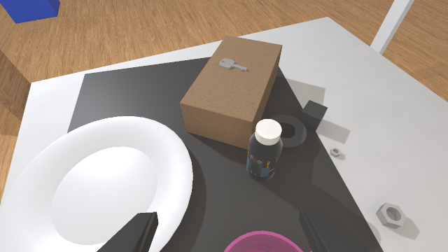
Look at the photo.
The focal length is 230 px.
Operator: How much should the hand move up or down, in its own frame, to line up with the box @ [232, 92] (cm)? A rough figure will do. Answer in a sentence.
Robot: Shift 1 centimetre up to line up.
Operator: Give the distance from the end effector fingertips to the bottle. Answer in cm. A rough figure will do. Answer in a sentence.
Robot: The gap is 17 centimetres.
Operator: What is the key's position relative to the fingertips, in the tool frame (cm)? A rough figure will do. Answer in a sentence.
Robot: Shift 1 centimetre to the right, 5 centimetres up and 31 centimetres forward.
